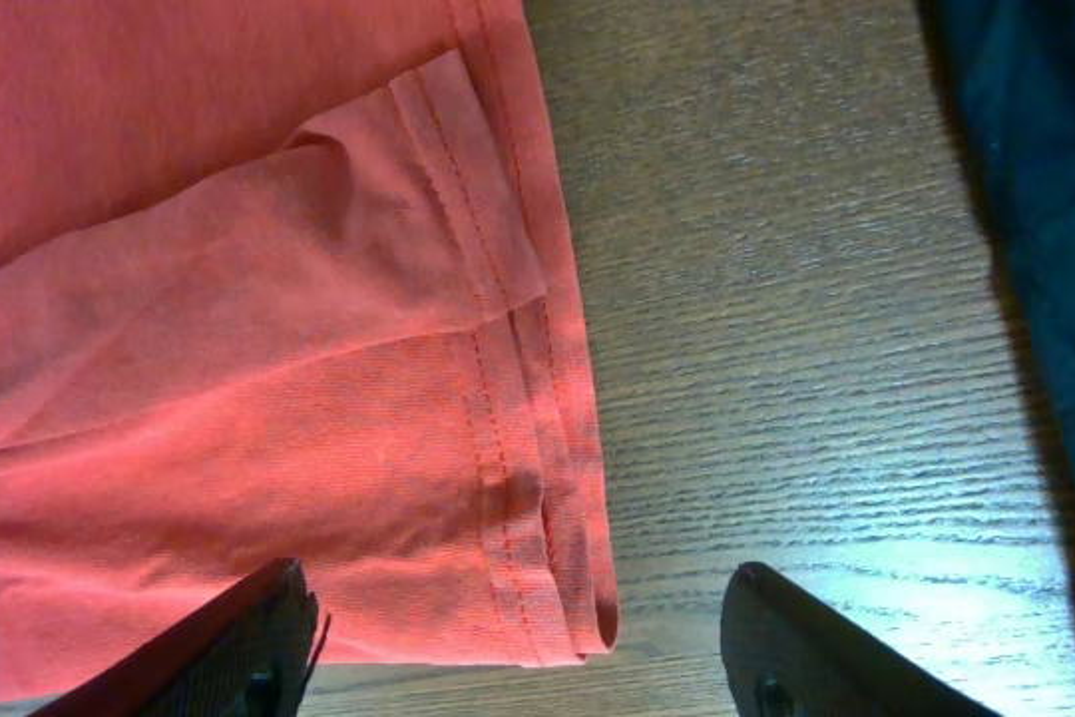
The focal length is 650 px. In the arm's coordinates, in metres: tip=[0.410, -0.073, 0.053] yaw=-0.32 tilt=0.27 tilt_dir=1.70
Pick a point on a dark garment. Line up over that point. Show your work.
Dark garment: at (1050, 58)
Going straight down, the gripper lands at: (545, 467)
Gap right in the image ≈ 0.090 m
Gap up in the image ≈ 0.082 m
Image right, in the arm's axes = (cos(yaw), sin(yaw)) = (cos(-0.32), sin(-0.32)) = (0.949, -0.315)
Image up, in the arm's axes = (-sin(yaw), cos(yaw)) = (0.315, 0.949)
Move = gap right · image right + gap up · image up = 0.090 · (0.949, -0.315) + 0.082 · (0.315, 0.949) = (0.111, 0.049) m
Goal = tip + move = (0.410, -0.073) + (0.111, 0.049) = (0.521, -0.024) m
Length of the move = √(0.111² + 0.049²) = 0.121 m
Lined up to begin with (within 0.02 m)? 0.121 ≥ 0.02, so no
